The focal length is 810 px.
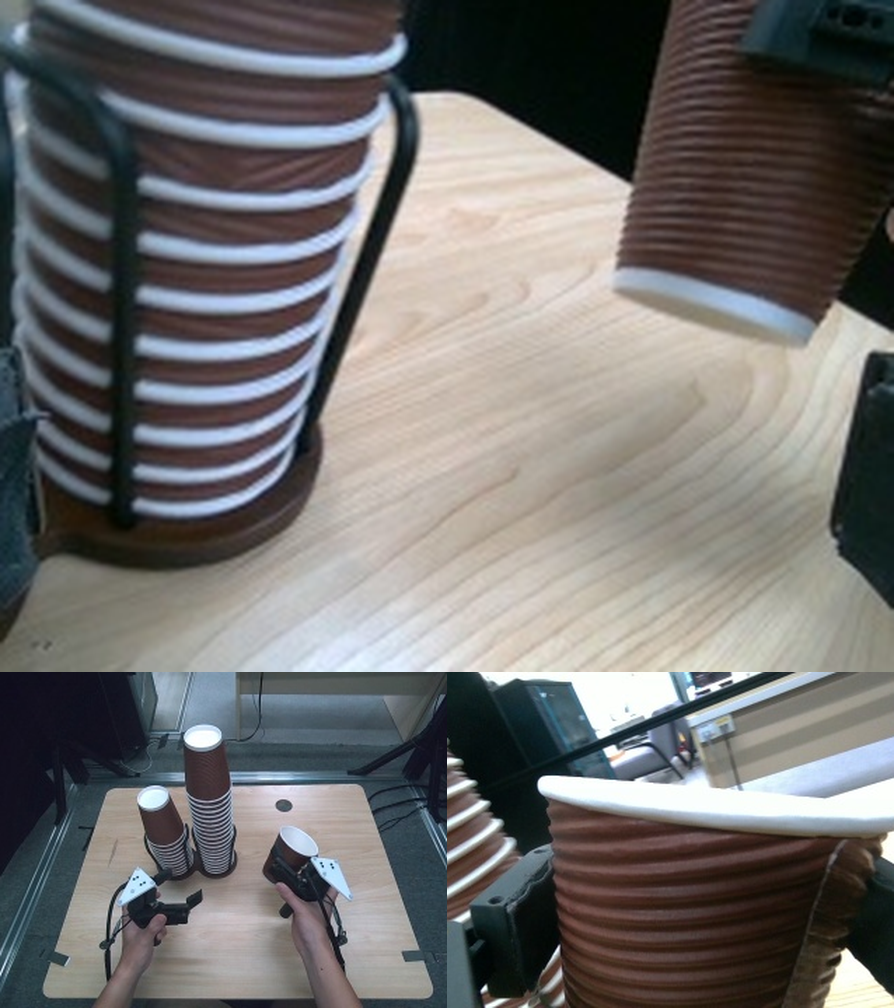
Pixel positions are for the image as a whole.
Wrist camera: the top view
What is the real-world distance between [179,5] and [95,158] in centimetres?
3.6

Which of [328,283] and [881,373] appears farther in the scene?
[328,283]

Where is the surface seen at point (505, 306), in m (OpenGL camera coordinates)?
(0.028, 0.014, -0.406)

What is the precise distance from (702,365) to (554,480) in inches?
5.78

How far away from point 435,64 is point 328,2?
149.7 centimetres

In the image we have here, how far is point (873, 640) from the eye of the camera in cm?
28.4

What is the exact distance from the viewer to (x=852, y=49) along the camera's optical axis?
8.48 inches

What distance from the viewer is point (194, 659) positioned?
19.8 centimetres

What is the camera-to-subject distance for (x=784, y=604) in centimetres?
28.5

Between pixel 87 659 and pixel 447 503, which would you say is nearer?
pixel 87 659

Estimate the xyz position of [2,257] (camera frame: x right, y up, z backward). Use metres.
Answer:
(-0.083, 0.015, -0.142)

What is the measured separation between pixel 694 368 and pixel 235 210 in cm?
29.4

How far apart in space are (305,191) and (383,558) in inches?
4.81

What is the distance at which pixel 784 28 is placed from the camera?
22.1 centimetres

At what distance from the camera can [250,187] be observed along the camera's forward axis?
168mm

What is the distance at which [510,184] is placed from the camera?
0.550m

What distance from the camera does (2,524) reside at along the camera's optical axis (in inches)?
3.00

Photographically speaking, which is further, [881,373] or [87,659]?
[87,659]

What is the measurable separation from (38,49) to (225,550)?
13.8cm

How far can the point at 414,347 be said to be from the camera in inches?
13.82

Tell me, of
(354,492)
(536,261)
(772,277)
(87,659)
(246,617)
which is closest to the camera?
(87,659)

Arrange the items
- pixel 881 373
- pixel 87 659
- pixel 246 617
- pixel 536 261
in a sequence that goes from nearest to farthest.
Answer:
1. pixel 881 373
2. pixel 87 659
3. pixel 246 617
4. pixel 536 261

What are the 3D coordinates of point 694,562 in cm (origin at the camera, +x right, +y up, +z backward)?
(8.5, -7.9, -28.9)
